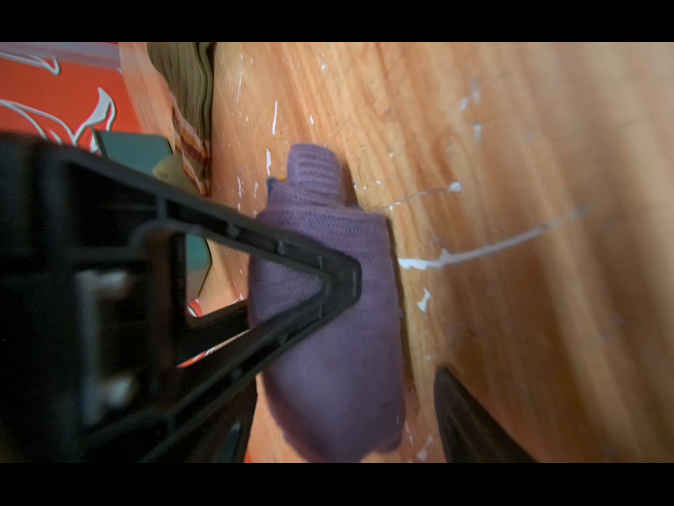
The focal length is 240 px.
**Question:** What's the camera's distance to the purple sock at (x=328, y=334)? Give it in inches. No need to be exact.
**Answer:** 3 in

